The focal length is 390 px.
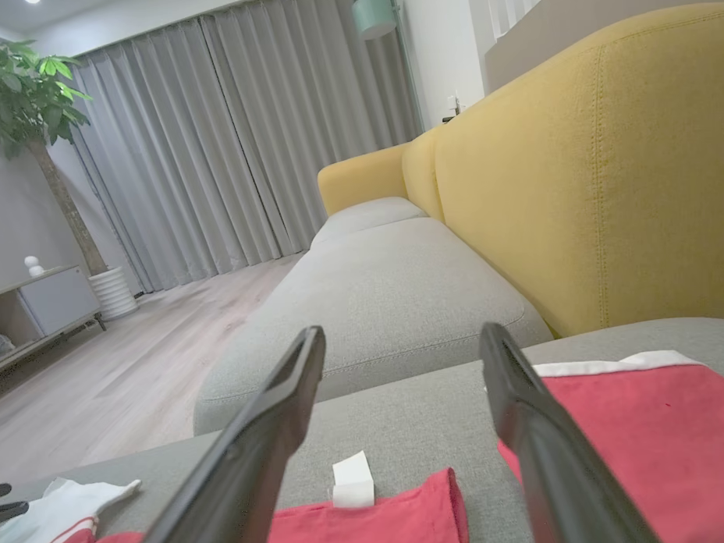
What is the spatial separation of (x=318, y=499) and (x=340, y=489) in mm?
22

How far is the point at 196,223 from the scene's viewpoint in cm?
367.6

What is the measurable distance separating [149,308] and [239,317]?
1.388 metres

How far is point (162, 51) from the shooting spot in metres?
3.368

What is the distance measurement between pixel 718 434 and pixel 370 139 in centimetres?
353.8

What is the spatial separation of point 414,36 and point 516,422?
321.6cm

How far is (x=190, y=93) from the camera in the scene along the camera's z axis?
3.434 meters

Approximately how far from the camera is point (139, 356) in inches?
77.94

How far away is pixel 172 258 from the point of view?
3.743 meters

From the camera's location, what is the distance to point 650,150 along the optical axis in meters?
0.418

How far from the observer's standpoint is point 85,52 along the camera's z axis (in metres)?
3.360

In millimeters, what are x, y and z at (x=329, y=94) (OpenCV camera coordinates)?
(-264, -1485, 3416)

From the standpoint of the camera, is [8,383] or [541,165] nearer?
[541,165]

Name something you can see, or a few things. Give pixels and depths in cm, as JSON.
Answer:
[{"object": "yellow backrest", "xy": [622, 174], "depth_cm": 43.2}]

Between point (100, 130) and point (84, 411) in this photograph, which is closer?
point (84, 411)

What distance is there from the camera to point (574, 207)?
0.485m

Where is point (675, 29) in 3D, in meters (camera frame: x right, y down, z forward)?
(0.347, -0.271, 0.406)

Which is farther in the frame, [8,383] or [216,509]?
[8,383]
